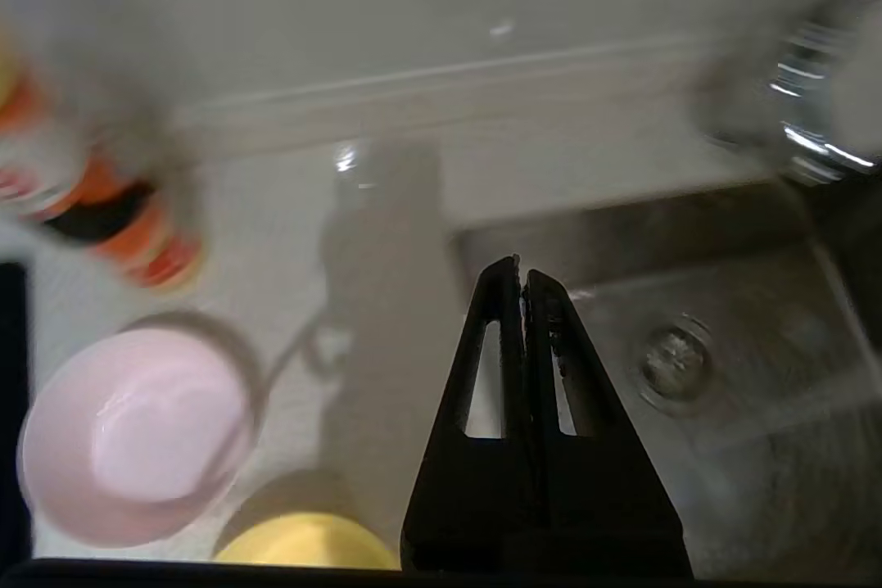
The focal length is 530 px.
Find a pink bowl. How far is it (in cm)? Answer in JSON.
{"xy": [136, 434], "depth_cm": 32.5}
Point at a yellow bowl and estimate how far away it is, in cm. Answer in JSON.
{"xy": [308, 545], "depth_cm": 30.9}
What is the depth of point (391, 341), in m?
0.36
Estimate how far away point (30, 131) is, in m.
0.18
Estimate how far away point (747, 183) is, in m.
0.43
